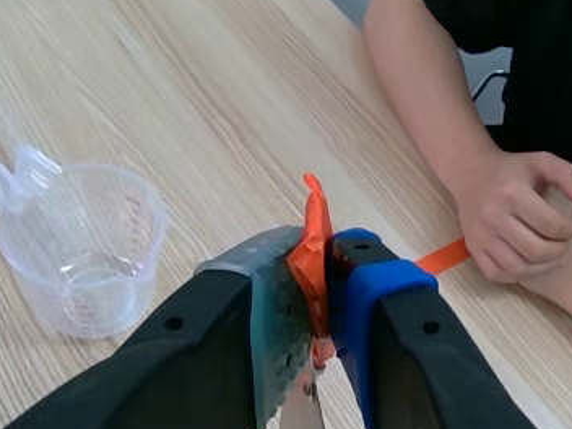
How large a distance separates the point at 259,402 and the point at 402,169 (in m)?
0.504

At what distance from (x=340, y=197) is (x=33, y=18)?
13.14 inches

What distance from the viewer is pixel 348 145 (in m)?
0.605

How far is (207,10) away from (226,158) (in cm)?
21.1

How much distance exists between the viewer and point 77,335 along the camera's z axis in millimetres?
433

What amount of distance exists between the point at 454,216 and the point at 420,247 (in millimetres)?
55

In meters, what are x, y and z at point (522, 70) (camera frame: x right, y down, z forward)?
(0.240, -0.147, 0.625)

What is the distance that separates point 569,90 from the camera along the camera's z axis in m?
0.571

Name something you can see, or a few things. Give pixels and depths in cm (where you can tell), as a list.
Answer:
- empty cup [82, 251]: 47.1 cm
- orange-red tag [314, 233]

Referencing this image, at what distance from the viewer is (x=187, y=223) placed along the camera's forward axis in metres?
0.517

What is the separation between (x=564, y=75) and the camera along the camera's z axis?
56.9cm

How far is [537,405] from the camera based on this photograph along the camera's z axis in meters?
0.462

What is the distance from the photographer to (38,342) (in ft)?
1.433

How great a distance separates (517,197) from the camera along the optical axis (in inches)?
18.86

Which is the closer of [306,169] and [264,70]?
[306,169]

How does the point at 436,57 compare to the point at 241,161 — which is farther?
the point at 436,57

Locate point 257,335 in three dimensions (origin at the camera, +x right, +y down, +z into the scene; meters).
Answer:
(-0.004, 0.020, 0.107)

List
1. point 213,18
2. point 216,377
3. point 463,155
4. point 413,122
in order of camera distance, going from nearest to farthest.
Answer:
point 216,377, point 463,155, point 413,122, point 213,18
